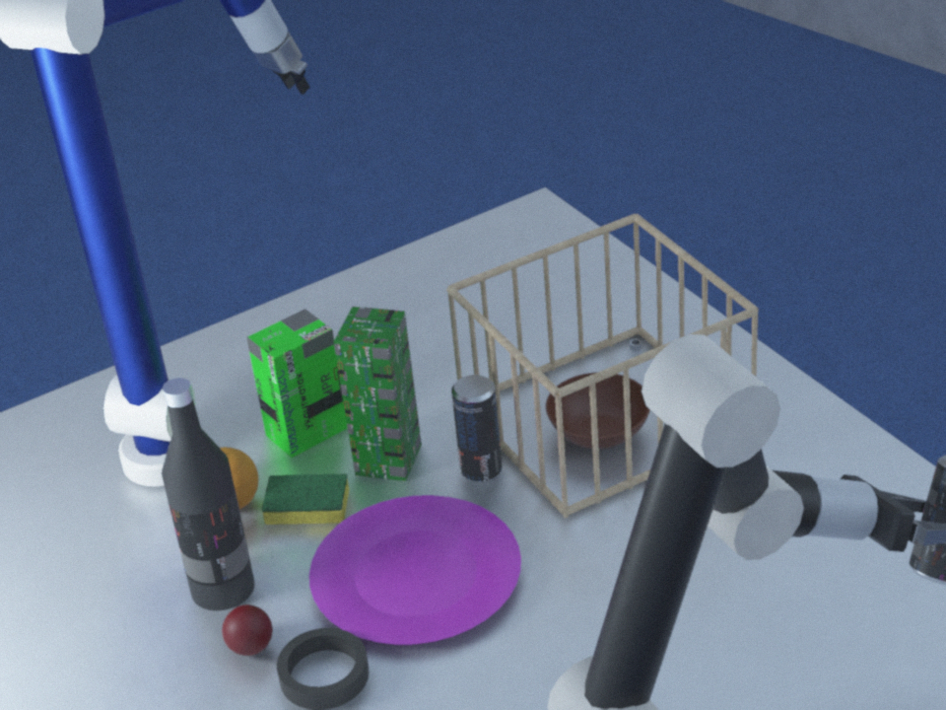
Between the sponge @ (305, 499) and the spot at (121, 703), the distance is 35 centimeters.
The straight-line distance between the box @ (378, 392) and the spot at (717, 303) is 198 centimeters.
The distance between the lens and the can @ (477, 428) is 213 centimeters.
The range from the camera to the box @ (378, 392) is 212 centimeters.
